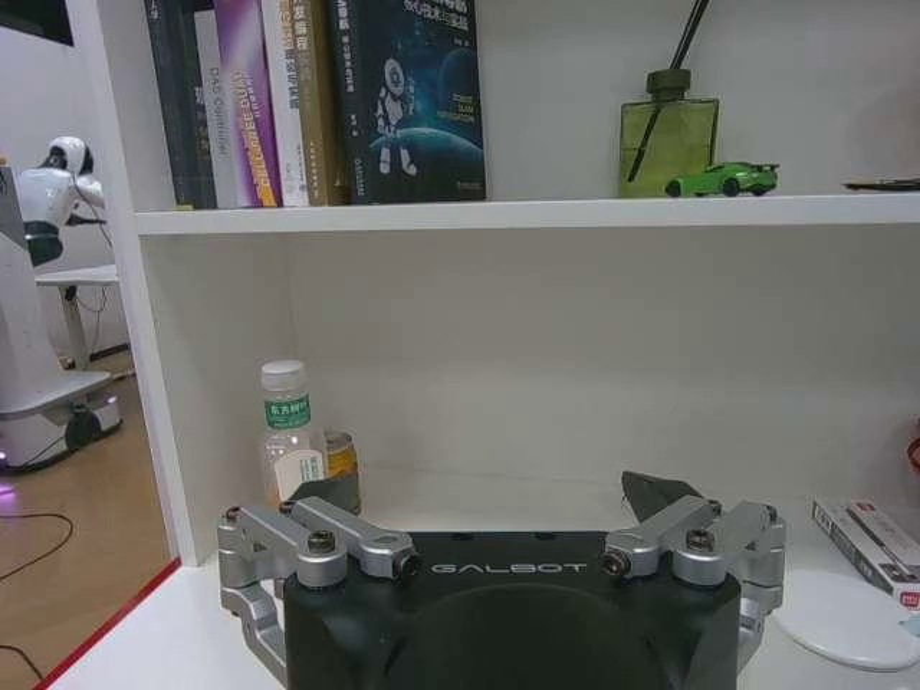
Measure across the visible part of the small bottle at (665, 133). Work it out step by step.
True size ~ 8.7 cm
Endpoints: (621, 133), (715, 133)
Apparent size = 715 - 621 = 94 px
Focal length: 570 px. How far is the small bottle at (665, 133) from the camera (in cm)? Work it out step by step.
Depth = focal length * true size / apparent size = 570 * 8.7 / 94 = 52.8 cm
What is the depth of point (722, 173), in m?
0.397
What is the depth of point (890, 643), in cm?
44.2
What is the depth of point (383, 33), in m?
0.471
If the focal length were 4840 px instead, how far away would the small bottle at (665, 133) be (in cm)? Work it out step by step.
Depth = focal length * true size / apparent size = 4840 * 8.7 / 94 = 448.0 cm
